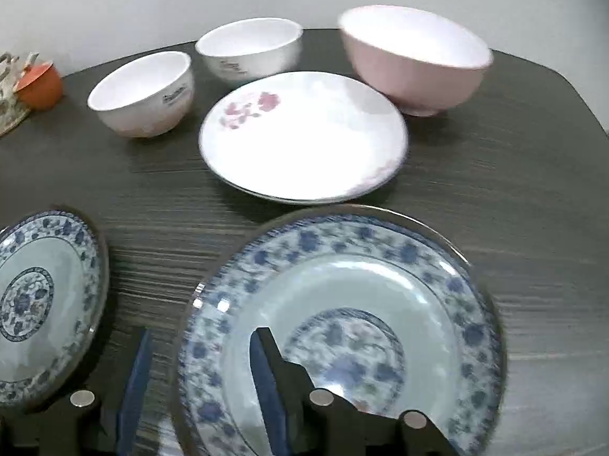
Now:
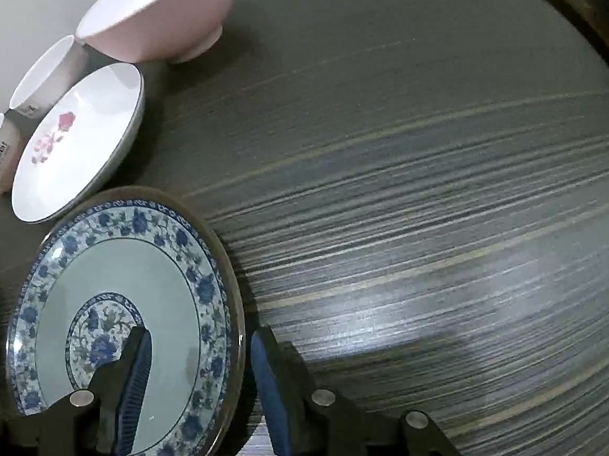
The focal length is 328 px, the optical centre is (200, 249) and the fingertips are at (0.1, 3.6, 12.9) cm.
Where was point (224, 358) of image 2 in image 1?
[489, 393]
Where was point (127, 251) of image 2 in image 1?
[388, 276]
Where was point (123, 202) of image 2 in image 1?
[395, 227]
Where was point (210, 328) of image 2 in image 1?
[473, 367]
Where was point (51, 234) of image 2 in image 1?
[287, 220]
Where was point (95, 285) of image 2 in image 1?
[341, 298]
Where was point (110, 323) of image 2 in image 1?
[360, 343]
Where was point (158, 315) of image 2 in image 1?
[419, 346]
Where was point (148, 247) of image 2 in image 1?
[413, 279]
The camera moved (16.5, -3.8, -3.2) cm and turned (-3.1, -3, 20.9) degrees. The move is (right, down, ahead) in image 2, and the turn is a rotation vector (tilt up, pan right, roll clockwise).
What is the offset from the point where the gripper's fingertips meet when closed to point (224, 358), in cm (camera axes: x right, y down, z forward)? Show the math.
Match in image 1: (489, 393)
Lens distortion: too large to triangulate
Depth ≈ 13.7 cm
Right of the camera ≈ 1.1 cm
Down from the camera ≈ 4.8 cm
Offset = (right, down, depth) − fingertips = (1.1, 4.8, 13.7) − (0.1, 3.6, 12.9) = (1.0, 1.2, 0.8) cm
Between the fingers? maybe
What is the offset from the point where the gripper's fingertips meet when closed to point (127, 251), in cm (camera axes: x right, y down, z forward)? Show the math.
Match in image 1: (388, 276)
Lens distortion: too large to triangulate
Depth ≈ 20.1 cm
Right of the camera = (x − centre x) × depth / focal length = (127 − 200) × 20.1 / 328 = -4.5 cm
Down from the camera = (y − centre y) × depth / focal length = (251 − 249) × 20.1 / 328 = 0.1 cm
Offset = (right, down, depth) − fingertips = (-4.5, 0.1, 20.1) − (0.1, 3.6, 12.9) = (-4.6, -3.5, 7.2) cm
Between the fingers? no
